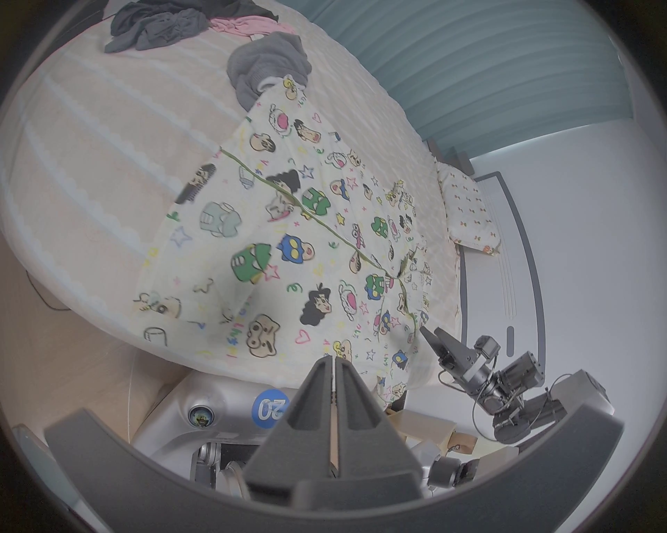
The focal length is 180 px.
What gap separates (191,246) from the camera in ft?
0.528

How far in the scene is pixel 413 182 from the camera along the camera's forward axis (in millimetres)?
648

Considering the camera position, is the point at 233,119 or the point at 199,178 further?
the point at 233,119

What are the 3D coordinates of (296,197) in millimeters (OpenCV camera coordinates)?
(-52, -99, 248)

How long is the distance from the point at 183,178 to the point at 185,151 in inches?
1.65

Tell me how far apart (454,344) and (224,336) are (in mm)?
295

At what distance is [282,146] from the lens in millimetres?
249

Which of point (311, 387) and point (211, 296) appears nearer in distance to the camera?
point (311, 387)

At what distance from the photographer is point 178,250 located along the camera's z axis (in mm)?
151

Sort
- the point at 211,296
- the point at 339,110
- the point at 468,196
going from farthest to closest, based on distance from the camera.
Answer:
the point at 468,196 > the point at 339,110 > the point at 211,296

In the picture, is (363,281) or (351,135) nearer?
(363,281)

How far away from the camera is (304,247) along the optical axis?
0.844 feet

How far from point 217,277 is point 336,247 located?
0.183 m

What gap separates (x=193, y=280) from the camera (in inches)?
6.19

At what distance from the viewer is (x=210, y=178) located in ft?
0.593

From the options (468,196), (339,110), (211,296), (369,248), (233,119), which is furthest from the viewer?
(468,196)

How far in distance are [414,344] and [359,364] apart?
0.205 meters

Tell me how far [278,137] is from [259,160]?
0.203 feet

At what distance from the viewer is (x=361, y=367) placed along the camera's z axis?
0.939ft

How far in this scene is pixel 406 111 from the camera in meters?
1.115

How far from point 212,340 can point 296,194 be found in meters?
0.216

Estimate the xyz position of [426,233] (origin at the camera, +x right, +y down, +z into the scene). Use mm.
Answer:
(345, -121, 610)

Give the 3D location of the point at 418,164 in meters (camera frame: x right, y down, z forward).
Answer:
(0.425, -0.505, 0.764)
